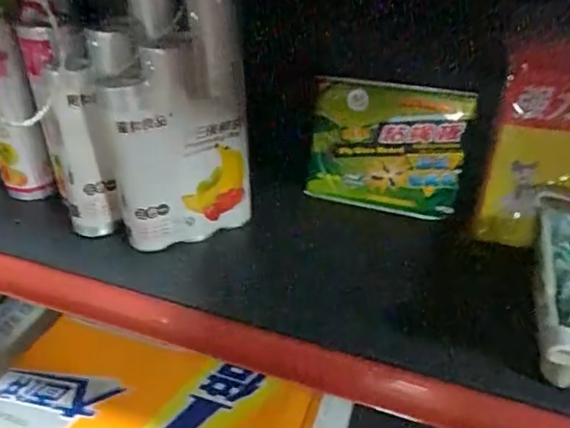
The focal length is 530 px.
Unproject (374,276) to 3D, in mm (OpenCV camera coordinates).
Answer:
(108, 77, 649)

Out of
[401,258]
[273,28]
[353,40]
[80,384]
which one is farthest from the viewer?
[80,384]

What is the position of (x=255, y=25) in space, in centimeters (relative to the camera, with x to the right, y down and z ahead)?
(-2.7, -16.8, 49.0)

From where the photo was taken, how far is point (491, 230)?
0.570 m

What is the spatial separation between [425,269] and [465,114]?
175 mm

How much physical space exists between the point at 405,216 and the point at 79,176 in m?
0.362

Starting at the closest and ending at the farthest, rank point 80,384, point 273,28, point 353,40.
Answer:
1. point 273,28
2. point 353,40
3. point 80,384

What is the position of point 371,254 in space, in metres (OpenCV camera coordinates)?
(0.104, 0.050, 0.650)

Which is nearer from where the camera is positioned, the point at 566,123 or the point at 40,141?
the point at 566,123

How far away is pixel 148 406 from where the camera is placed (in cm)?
68.1

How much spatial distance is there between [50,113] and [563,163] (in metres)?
0.497

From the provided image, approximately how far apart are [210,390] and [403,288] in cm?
29.3

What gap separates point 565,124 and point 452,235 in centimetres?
15.5

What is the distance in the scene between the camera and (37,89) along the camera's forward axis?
56.2 centimetres

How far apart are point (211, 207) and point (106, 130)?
0.426 ft

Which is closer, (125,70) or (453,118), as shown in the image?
(125,70)

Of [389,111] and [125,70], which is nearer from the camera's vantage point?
[125,70]

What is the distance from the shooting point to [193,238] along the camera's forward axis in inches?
22.94

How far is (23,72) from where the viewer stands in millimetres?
552

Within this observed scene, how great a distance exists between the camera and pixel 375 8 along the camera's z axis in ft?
1.655

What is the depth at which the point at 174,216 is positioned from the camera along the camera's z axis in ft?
1.848

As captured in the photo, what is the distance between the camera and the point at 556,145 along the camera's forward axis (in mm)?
524

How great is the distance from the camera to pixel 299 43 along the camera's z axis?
54.3 centimetres
